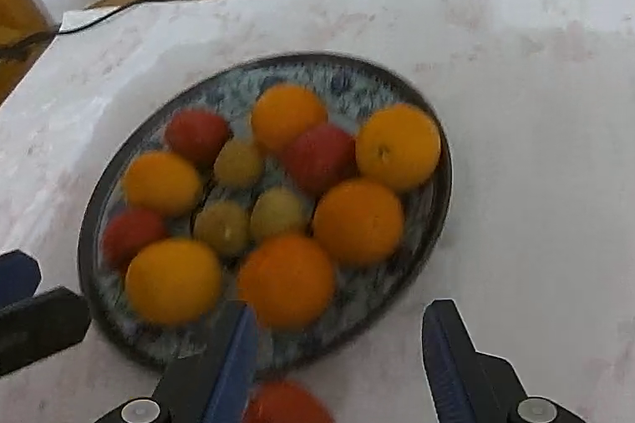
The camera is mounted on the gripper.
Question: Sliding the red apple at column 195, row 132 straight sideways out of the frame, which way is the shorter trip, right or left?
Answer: Left.

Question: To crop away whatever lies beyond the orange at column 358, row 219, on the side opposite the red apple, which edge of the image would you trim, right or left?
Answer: Right.

